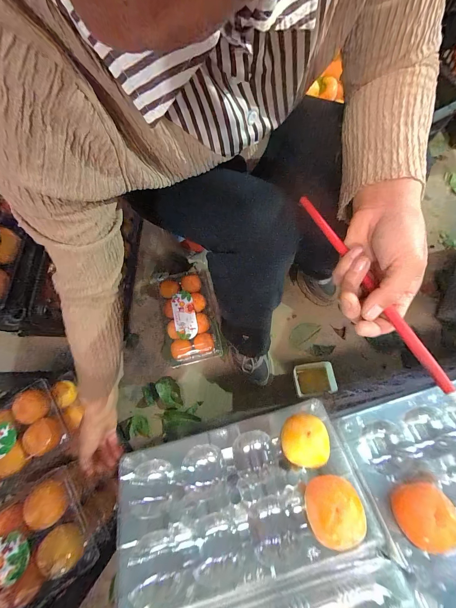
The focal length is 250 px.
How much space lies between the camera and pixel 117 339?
39.5 cm

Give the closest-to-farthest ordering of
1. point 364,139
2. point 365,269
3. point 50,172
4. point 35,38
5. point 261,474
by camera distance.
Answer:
1. point 35,38
2. point 50,172
3. point 365,269
4. point 364,139
5. point 261,474

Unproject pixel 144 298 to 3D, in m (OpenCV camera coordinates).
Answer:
(-0.248, -0.018, 0.744)

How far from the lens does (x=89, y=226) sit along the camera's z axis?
250mm

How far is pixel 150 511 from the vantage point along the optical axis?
10.98 inches

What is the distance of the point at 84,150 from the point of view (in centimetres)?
19.3

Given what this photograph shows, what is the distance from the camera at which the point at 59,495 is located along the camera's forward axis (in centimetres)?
37.8

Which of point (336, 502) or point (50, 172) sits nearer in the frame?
point (50, 172)

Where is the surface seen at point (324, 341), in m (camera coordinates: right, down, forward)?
(0.271, 0.106, 0.705)

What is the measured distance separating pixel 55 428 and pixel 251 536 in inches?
15.31

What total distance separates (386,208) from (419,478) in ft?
0.949

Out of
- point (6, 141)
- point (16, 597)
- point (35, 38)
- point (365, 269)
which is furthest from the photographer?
point (16, 597)

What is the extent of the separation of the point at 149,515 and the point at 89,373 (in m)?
0.208

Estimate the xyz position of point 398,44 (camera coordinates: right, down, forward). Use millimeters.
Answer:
(167, -254, 245)

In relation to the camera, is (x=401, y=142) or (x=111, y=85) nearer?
(x=111, y=85)

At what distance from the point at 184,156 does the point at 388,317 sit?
258mm

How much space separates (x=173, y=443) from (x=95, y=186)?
0.303 meters

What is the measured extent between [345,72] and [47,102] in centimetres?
32.0

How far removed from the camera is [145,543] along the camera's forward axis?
261 mm

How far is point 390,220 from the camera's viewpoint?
21.5 cm

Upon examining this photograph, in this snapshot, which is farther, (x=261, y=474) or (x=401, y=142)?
(x=261, y=474)

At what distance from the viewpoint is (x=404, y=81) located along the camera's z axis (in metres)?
0.261

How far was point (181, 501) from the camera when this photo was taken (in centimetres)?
28.7
